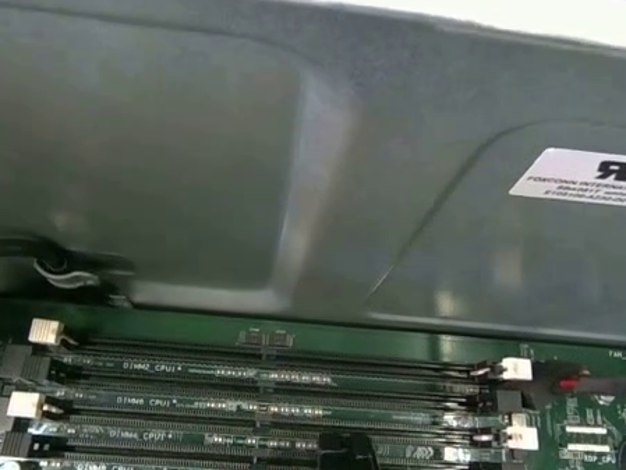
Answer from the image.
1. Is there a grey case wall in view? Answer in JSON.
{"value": true}
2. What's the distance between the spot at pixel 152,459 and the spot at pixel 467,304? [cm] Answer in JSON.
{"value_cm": 10.5}
